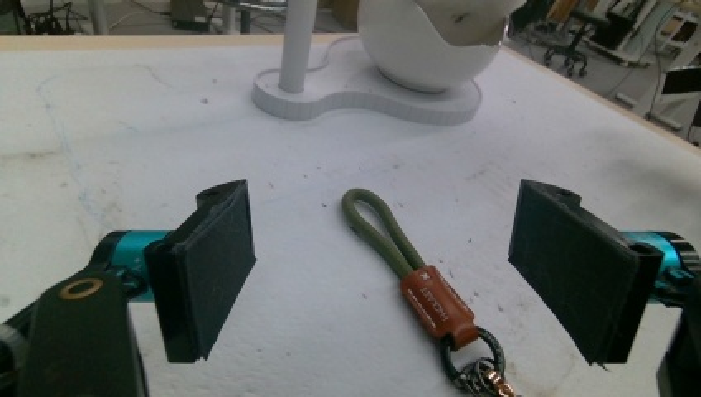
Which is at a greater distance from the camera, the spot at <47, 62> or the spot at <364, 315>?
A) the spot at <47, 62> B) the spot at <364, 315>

A)

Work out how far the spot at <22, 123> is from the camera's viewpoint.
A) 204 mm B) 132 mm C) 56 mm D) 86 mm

A)

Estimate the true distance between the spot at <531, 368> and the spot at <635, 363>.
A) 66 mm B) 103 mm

A)

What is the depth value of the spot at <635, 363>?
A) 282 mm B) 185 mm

B)

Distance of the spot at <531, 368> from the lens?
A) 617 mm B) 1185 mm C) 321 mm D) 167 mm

D)

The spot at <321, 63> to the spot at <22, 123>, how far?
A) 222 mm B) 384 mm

A)

